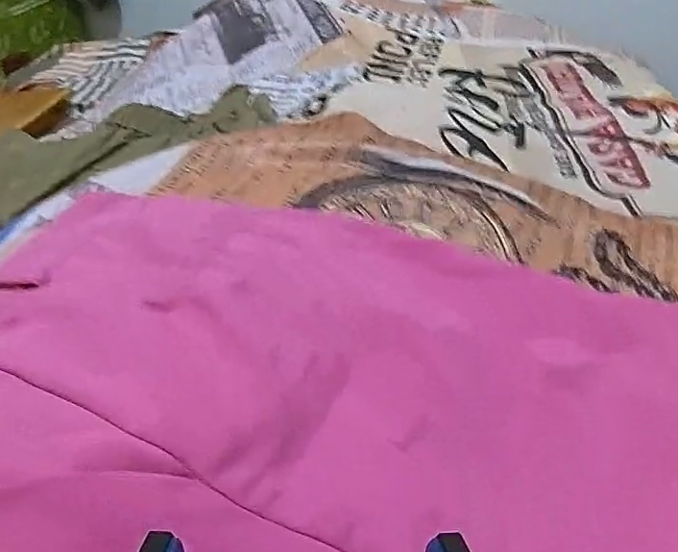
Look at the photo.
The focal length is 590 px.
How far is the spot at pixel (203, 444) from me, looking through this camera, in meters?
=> 0.150 m
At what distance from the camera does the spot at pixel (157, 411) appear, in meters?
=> 0.155 m
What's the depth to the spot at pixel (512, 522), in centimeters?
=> 16.2 cm
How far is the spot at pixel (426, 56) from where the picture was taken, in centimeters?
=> 65.0 cm
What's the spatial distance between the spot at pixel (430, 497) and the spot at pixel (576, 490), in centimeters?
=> 5.7 cm
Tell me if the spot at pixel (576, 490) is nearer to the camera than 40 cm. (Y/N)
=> Y
